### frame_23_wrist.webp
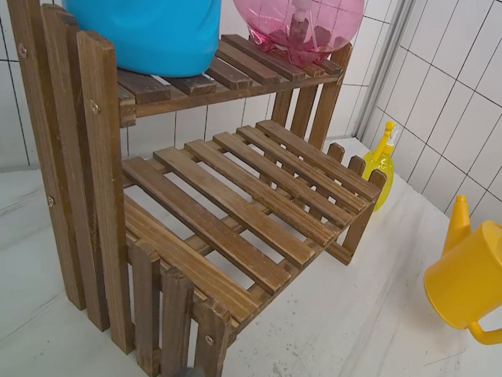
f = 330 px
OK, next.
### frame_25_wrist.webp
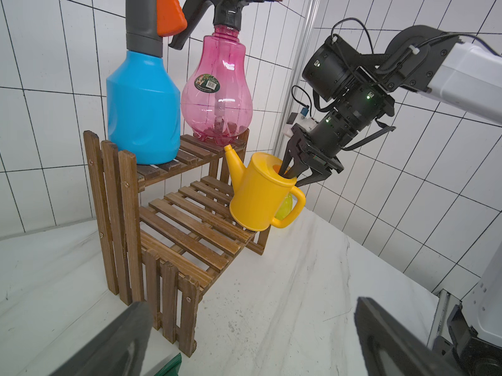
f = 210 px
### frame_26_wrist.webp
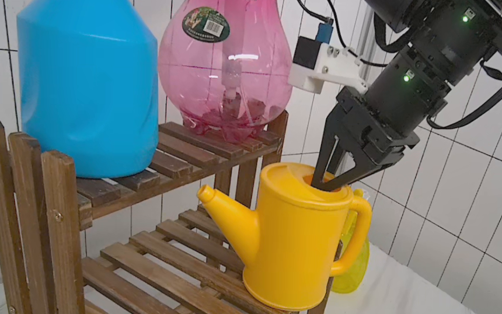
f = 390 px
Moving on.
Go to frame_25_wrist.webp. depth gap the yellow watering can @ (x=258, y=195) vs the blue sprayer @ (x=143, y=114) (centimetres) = 10
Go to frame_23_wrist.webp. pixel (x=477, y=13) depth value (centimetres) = 59
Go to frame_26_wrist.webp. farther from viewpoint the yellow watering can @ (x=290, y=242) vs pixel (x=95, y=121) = yellow watering can @ (x=290, y=242)
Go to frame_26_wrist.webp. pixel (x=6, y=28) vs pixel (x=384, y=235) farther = pixel (x=384, y=235)
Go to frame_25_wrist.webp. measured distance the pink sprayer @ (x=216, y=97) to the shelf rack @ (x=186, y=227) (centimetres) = 22
